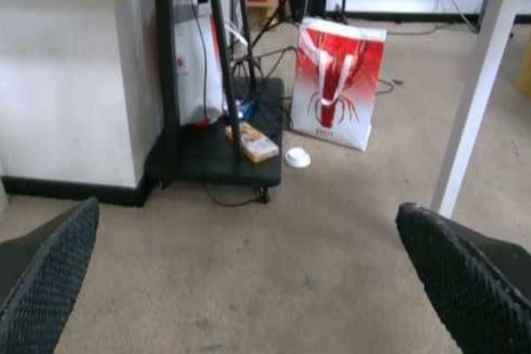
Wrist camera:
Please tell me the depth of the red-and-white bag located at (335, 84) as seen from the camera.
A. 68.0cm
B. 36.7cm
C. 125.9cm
C. 125.9cm
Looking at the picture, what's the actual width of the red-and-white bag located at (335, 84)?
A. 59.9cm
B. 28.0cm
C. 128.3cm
B. 28.0cm
